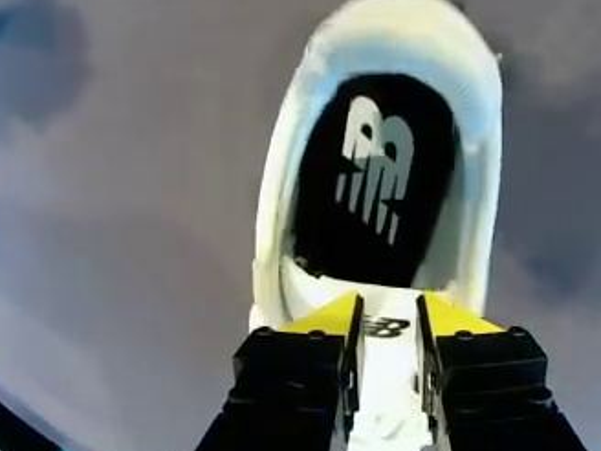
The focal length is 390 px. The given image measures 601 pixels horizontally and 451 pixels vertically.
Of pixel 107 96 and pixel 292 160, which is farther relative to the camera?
pixel 107 96

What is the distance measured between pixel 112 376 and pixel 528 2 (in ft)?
1.347

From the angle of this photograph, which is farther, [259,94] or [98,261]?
[98,261]

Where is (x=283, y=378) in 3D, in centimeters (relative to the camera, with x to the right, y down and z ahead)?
(-0.5, 3.3, 8.0)

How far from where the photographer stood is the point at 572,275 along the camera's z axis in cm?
19.2

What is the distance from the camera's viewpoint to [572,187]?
17.4 cm

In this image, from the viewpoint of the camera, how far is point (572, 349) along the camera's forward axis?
8.25 inches

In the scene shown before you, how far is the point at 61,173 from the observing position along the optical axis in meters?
0.239

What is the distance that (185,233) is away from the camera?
0.752 feet

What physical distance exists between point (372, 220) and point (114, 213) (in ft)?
0.567

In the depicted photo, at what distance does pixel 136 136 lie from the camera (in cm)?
21.5

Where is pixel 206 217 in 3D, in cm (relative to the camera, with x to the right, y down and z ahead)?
(-5.5, -0.3, 22.2)

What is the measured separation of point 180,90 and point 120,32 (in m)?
0.059

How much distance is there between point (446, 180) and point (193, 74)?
143 mm

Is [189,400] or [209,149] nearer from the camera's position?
[209,149]

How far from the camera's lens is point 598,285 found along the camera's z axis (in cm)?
19.0

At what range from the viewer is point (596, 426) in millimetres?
234
